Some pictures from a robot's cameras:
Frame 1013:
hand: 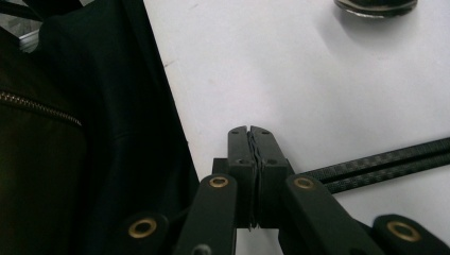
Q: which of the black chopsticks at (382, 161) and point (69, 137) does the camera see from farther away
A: Point (69, 137)
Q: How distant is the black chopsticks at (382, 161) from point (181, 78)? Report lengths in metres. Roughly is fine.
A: Approximately 0.11m
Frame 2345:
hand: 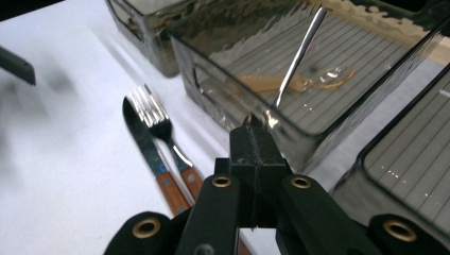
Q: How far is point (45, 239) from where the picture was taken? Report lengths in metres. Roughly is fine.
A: Approximately 0.17m
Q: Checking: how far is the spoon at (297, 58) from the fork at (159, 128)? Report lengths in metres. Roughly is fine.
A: Approximately 0.16m
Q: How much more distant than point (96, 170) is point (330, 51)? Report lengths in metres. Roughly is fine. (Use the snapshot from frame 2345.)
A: Approximately 0.07m
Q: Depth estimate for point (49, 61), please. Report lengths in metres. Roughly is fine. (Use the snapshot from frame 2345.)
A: Approximately 0.31m
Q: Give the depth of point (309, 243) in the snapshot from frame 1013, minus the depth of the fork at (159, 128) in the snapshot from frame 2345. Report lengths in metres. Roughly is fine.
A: -0.17m
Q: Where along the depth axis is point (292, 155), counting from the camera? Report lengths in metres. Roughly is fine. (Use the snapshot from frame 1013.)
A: Approximately 0.11m
